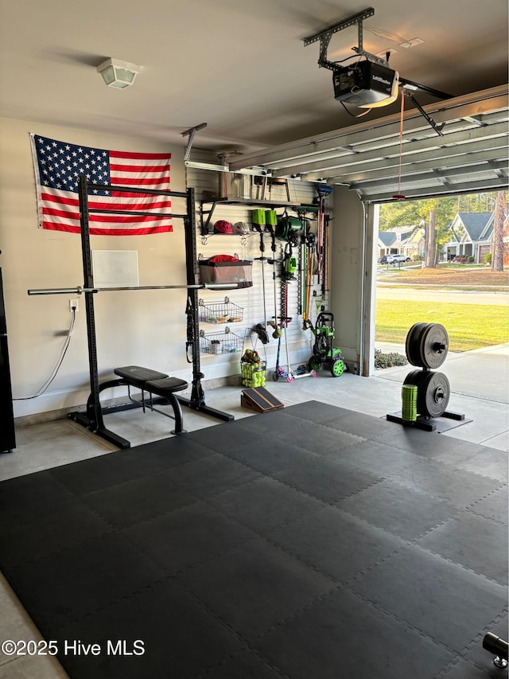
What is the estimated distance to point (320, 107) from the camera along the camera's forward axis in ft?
16.2

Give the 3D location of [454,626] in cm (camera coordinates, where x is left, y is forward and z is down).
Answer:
(-99, 249, 141)

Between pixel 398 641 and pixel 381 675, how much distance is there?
24cm

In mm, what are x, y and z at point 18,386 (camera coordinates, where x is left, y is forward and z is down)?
(2594, 5547, 516)

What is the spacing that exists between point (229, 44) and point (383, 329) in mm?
10649

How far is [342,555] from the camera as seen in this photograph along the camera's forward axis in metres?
3.09

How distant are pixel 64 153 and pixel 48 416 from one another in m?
2.96

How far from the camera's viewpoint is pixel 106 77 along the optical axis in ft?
12.7

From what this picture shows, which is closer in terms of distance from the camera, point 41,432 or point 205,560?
point 205,560

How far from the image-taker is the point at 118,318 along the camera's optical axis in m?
6.22

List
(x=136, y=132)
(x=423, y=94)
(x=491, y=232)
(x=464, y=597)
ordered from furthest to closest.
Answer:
1. (x=491, y=232)
2. (x=136, y=132)
3. (x=423, y=94)
4. (x=464, y=597)

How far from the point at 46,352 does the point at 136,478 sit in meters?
2.23

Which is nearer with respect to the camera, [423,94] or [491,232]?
[423,94]

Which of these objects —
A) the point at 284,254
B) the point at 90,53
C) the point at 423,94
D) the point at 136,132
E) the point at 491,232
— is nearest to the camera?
the point at 90,53

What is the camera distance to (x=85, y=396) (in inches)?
237

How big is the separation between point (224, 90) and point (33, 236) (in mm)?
2641

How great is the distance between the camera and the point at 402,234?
487 inches

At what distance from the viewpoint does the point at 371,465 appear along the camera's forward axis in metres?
4.43

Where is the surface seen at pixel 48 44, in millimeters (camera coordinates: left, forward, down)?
(1416, 3459, -2019)

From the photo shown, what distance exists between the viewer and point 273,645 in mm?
2377

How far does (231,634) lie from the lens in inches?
96.3

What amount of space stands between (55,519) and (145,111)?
3807 mm

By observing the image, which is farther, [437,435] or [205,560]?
[437,435]
